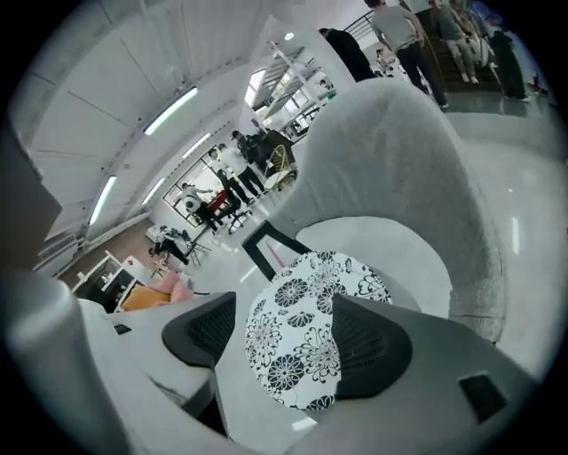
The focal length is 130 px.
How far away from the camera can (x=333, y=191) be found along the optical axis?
11.89 inches

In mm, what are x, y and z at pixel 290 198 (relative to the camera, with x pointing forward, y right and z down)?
(366, 16, -79)

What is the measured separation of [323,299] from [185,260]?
4.253 meters

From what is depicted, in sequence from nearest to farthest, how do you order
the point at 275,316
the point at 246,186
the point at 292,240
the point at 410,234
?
1. the point at 275,316
2. the point at 292,240
3. the point at 410,234
4. the point at 246,186

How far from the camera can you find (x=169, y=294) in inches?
45.66

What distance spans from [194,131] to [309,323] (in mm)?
4977

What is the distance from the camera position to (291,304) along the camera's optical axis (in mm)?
349

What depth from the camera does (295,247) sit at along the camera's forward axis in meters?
0.449

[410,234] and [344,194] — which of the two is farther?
[410,234]

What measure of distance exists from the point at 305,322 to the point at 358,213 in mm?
299

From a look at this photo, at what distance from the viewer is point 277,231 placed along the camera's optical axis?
404 millimetres

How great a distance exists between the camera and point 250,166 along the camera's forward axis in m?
2.757

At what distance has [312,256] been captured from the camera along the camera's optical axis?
405 millimetres

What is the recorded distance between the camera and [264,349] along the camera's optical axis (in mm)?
292

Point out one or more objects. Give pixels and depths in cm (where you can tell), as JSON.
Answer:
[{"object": "seat", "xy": [390, 244]}, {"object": "cushion", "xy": [311, 330], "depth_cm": 27.5}]

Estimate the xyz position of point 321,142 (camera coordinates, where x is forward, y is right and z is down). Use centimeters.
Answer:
(24.6, 7.6, -17.5)

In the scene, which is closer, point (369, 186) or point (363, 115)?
point (363, 115)

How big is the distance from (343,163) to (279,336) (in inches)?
17.47
